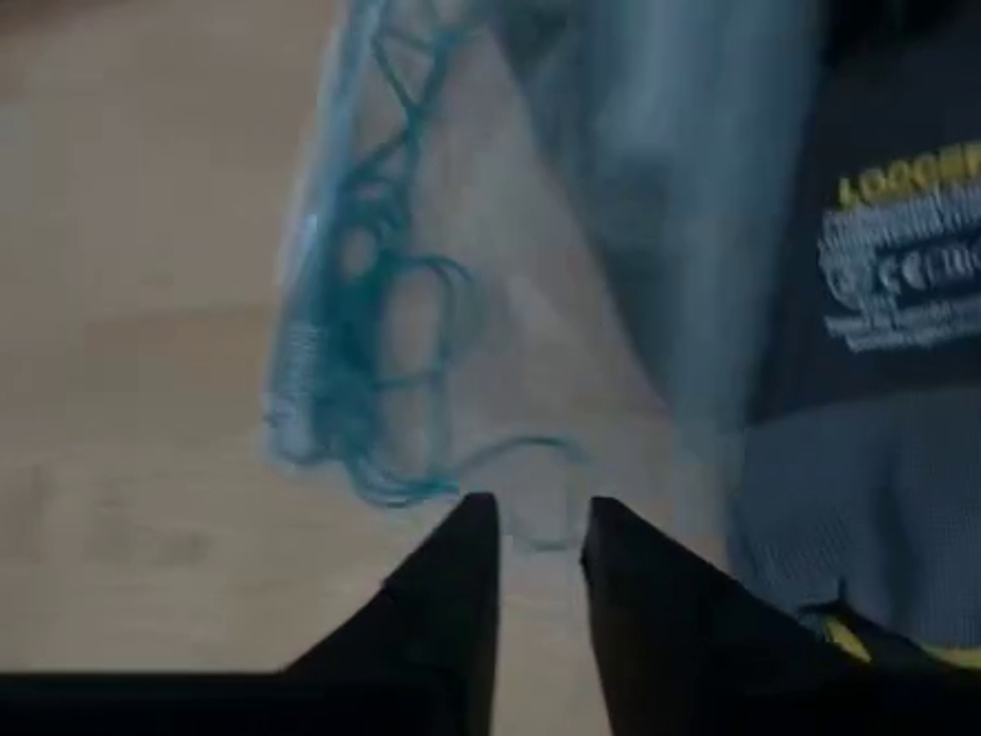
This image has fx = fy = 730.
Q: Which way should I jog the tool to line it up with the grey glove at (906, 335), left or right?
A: My answer: right.
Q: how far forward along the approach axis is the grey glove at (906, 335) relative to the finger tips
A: Approx. 2.3 in.
